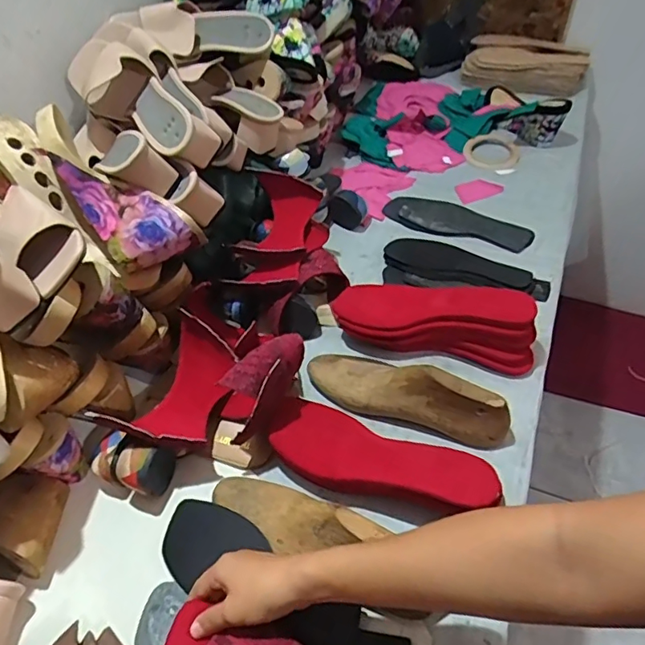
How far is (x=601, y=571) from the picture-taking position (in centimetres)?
29.8

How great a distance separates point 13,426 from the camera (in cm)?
47.8

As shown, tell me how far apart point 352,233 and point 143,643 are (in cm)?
63.1

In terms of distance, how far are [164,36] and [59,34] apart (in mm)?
138

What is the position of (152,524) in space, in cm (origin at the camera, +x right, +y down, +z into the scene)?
(-18.0, 21.4, 55.8)

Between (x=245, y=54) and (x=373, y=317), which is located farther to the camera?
(x=245, y=54)

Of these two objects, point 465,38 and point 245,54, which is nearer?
point 245,54

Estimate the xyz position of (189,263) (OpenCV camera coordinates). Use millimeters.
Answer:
(-172, -76, 681)

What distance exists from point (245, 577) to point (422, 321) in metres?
0.36

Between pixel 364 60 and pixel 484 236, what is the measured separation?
664 millimetres

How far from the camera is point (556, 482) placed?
4.474ft

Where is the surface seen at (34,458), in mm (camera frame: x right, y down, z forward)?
(-279, 132, 510)

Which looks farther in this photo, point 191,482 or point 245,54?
point 245,54

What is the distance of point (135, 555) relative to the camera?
21.25 inches

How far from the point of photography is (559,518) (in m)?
0.33

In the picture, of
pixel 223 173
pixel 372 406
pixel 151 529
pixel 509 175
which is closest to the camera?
pixel 151 529

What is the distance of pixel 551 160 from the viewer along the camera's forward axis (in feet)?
3.34

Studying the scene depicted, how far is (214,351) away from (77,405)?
164 millimetres

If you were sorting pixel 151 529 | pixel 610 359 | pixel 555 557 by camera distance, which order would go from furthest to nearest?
pixel 610 359 → pixel 151 529 → pixel 555 557

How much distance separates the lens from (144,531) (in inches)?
21.80

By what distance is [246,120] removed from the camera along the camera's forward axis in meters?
0.75

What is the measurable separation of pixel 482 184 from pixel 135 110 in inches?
23.79

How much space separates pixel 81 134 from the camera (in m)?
0.71
